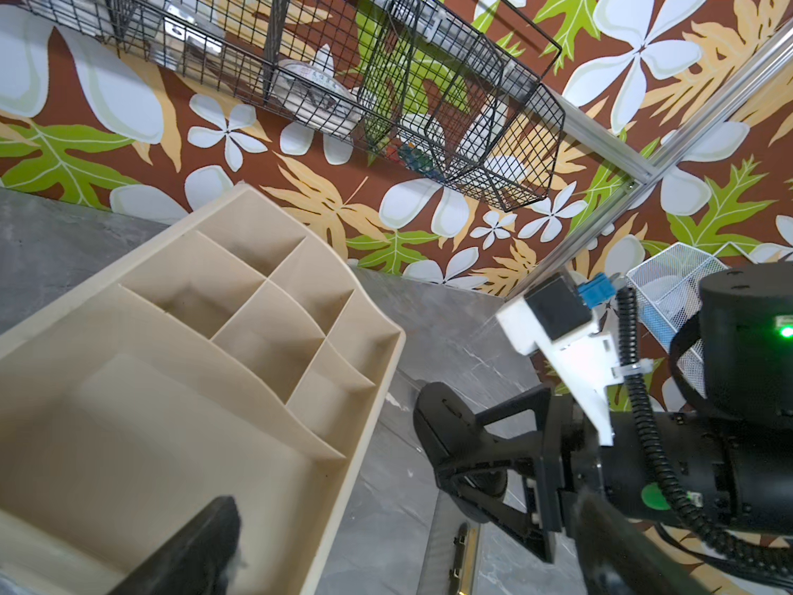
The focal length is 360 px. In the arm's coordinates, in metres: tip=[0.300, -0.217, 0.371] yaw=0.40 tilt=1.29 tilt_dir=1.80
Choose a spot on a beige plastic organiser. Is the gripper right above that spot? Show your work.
Beige plastic organiser: pixel (196, 379)
Where the gripper would land: (270, 592)
Offset right in the picture ≈ -0.067 m
Offset up in the picture ≈ 0.084 m
Picture right, in the arm's axes = (cos(yaw), sin(yaw)) = (cos(0.40), sin(0.40)) = (0.921, 0.389)
Picture up, in the arm's axes = (-sin(yaw), cos(yaw)) = (-0.389, 0.921)
Move = offset right × picture right + offset up × picture up = -0.067 × (0.921, 0.389) + 0.084 × (-0.389, 0.921) = (-0.094, 0.051) m
Target = tip + move = (0.300, -0.217) + (-0.094, 0.051) = (0.206, -0.166) m
Distance to move = √((-0.094)² + 0.051²) = 0.107 m
Lined up (within 0.02 m)? 0.107 ≥ 0.02, so no
